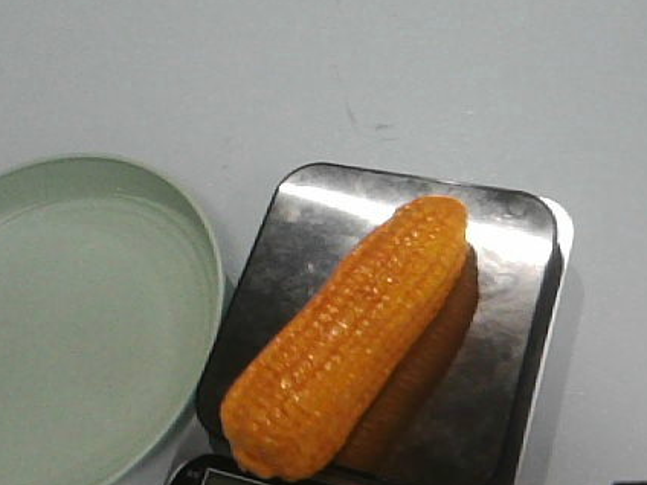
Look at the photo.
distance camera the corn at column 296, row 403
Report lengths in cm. 27.4 centimetres
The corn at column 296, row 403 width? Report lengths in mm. 42 millimetres
